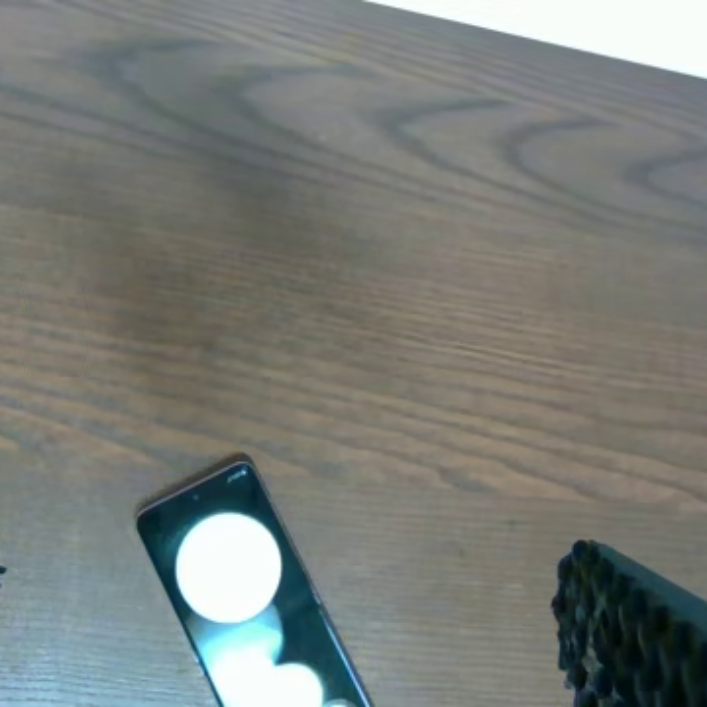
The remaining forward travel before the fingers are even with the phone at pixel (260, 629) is 0.166 m.
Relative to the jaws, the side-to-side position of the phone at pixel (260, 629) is 0.008 m left.
